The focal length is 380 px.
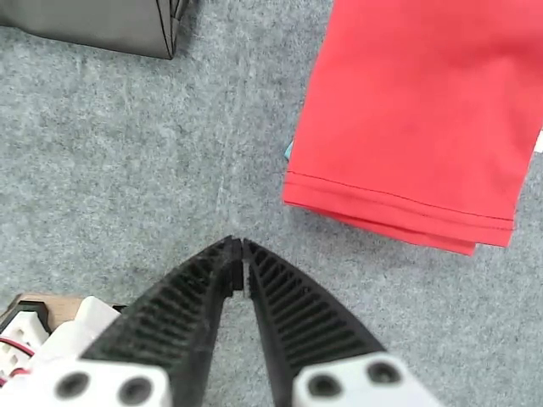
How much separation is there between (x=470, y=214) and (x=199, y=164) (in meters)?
0.179

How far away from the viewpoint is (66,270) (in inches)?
9.72

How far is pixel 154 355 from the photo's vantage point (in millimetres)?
81

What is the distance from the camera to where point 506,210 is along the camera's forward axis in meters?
0.247

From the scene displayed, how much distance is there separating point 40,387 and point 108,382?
0.039ft

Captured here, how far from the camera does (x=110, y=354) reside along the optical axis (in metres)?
0.081

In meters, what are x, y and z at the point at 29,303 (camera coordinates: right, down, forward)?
(-0.149, 0.066, 0.243)

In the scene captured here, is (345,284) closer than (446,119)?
No

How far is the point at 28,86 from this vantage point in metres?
0.229

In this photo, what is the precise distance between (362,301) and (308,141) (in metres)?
0.157

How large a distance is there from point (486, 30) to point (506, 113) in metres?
0.050

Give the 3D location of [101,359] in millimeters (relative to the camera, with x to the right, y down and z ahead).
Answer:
(-34, 33, 80)

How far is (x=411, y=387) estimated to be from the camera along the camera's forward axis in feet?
0.241

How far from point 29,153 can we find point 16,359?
0.125 m

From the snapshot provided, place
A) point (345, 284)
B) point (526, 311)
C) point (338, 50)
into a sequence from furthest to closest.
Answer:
point (526, 311), point (345, 284), point (338, 50)

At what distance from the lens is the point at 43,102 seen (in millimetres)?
232

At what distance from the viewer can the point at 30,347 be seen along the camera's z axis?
232mm

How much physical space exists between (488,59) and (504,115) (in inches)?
1.38

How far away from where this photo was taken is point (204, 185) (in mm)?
266

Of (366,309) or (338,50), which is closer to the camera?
(338,50)

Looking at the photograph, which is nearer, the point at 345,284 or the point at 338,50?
the point at 338,50

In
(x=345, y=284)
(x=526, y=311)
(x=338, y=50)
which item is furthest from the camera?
(x=526, y=311)

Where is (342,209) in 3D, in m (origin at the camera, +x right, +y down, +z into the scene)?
(0.046, 0.007, 0.232)
